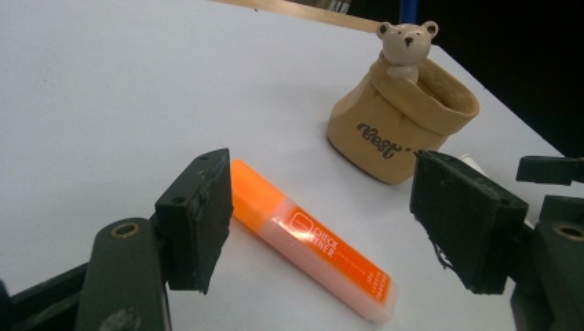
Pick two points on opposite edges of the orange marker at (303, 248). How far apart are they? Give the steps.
True size ≈ 2.6 cm
Opposite edges: (293, 262), (323, 224)
Size in pixels = √((323 - 293)² + (262 - 224)²) = 48 px
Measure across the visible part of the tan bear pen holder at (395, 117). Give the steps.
True size ≈ 9.9 cm
Opposite edges: (341, 151), (434, 63)
Size in pixels = √((434 - 341)² + (151 - 63)²) = 128 px
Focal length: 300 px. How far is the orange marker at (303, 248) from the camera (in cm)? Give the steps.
Distance from the camera = focal length × true size / size in pixels = 300 × 2.6 / 48 = 16.2 cm
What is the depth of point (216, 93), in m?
0.231
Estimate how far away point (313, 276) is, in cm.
15.6
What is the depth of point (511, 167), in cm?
35.2
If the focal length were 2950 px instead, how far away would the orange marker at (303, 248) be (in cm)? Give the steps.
Distance from the camera = focal length × true size / size in pixels = 2950 × 2.6 / 48 = 159.8 cm
